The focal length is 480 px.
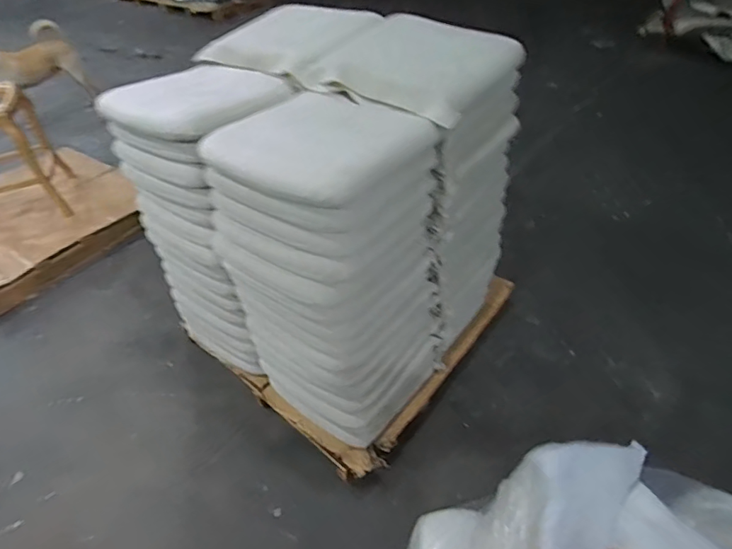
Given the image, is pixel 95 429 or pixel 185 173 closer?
pixel 185 173

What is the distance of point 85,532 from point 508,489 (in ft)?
4.187

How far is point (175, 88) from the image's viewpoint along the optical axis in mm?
1290

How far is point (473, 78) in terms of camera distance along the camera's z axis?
1262 millimetres

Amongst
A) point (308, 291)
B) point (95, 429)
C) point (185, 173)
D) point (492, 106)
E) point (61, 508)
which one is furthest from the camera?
point (95, 429)

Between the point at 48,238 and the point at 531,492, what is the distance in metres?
2.437

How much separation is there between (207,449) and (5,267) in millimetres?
1527

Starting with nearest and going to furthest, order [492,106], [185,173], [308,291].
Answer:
[308,291] → [185,173] → [492,106]

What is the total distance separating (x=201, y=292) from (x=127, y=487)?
675 millimetres

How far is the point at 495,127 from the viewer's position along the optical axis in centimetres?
137.9

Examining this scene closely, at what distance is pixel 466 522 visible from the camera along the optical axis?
1.171 meters

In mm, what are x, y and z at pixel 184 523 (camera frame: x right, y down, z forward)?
(-548, 751, 1443)

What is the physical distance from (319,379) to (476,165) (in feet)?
2.609

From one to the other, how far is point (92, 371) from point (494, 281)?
5.308 feet

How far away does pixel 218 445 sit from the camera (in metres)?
1.622

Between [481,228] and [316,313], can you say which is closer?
[316,313]

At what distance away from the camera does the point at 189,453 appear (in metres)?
1.606

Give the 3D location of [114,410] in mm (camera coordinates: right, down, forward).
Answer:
(-921, 499, 1750)

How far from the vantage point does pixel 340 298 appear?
1.126m

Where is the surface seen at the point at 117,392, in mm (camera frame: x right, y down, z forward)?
(-937, 445, 1805)

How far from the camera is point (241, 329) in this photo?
4.845 ft

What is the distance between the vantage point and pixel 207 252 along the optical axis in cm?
130.9

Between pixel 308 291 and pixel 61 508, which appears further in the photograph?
pixel 61 508
